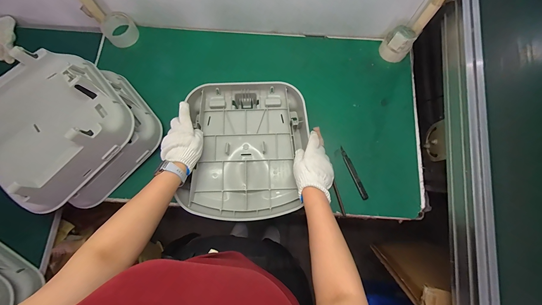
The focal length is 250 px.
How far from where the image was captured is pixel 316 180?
0.53 meters

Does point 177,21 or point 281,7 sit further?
point 177,21

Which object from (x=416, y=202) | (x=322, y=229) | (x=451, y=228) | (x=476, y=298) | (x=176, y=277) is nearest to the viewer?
(x=176, y=277)

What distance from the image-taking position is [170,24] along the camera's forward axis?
0.80m

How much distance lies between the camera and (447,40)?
0.67m

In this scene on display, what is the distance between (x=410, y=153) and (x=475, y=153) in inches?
5.63

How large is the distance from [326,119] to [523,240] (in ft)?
2.53

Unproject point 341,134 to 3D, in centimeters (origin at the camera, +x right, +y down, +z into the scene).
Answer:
(20.1, -5.3, 72.1)

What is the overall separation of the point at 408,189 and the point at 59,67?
0.90 meters

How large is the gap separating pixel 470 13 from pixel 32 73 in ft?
3.39

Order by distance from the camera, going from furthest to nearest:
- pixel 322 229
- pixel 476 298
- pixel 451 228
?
pixel 451 228, pixel 476 298, pixel 322 229

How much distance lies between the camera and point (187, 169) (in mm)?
530

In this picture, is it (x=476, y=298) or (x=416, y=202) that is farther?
(x=416, y=202)

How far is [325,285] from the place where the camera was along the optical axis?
1.288 ft

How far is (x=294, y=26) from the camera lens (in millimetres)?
773

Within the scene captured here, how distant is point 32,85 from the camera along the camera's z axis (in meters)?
0.57

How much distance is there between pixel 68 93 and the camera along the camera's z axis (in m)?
0.56

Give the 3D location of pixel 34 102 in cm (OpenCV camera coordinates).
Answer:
(-53.1, -11.2, 56.4)

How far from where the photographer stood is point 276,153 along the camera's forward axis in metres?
0.63

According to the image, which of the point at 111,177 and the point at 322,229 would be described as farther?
the point at 111,177

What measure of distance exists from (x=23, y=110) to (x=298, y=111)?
640 millimetres

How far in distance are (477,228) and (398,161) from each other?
0.733ft

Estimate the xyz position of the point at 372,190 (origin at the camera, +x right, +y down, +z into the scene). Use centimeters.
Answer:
(27.2, 10.1, 67.4)
